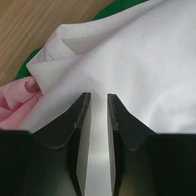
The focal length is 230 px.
(1) Is the white shirt at x=178, y=67 within a radius of 20 centimetres around the gripper fingertips? Answer yes or no.
Solution: yes
